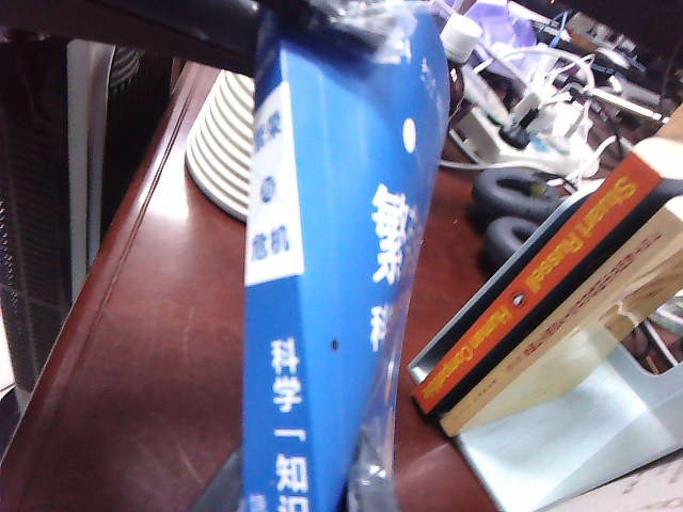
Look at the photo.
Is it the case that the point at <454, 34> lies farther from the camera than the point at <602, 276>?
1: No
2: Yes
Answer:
2
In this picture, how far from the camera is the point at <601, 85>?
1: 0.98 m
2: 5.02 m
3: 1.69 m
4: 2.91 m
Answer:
1
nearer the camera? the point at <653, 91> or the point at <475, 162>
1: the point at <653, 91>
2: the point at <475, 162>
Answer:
2
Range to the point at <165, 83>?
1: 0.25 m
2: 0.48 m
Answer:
2
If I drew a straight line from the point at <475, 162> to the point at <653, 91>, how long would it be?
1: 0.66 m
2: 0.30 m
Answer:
1
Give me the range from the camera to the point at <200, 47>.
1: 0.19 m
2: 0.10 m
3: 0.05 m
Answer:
2
